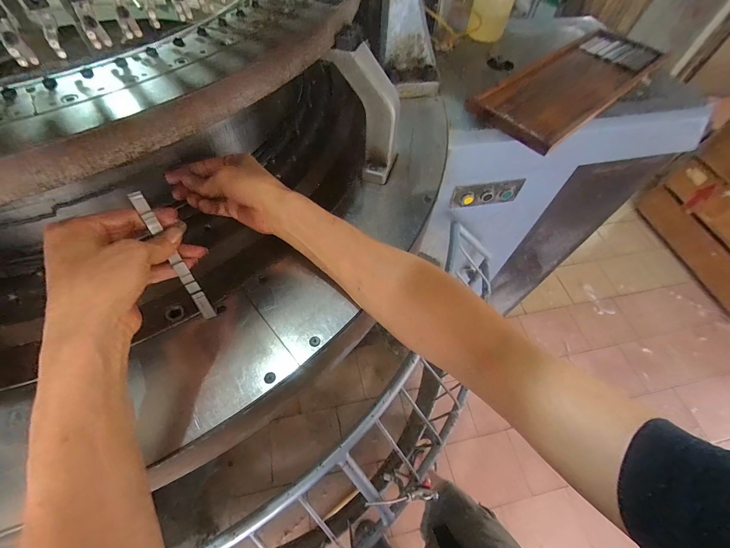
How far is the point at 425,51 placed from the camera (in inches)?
22.61

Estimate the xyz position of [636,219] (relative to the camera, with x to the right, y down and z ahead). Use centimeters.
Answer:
(181.1, -36.5, 204.9)

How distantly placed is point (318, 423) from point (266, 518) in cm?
104.1

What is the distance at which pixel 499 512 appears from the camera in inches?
50.06

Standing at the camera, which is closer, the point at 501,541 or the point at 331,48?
the point at 331,48

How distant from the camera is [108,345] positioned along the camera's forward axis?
0.216 meters

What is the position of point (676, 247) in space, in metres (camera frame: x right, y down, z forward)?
(1.940, -0.167, 1.914)

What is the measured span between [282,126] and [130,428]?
441 mm

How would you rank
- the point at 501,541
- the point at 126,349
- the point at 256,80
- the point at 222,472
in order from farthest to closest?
the point at 222,472 → the point at 501,541 → the point at 256,80 → the point at 126,349

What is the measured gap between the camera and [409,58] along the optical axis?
574mm

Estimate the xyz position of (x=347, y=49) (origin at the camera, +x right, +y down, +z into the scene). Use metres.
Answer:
(-0.020, -0.250, 0.343)

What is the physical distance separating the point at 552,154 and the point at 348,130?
734mm

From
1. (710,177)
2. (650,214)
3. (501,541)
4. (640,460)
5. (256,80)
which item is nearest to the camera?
(640,460)

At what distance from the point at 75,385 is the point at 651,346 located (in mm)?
2347

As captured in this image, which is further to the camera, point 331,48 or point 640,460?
point 331,48

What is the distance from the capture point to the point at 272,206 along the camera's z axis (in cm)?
32.9

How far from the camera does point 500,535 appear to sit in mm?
589

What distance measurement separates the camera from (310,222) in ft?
1.080

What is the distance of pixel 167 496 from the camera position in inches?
45.45

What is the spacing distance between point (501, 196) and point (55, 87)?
2.357ft

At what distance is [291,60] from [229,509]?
1527mm

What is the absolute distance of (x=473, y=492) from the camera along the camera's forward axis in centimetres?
133.0

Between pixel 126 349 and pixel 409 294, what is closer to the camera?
pixel 126 349
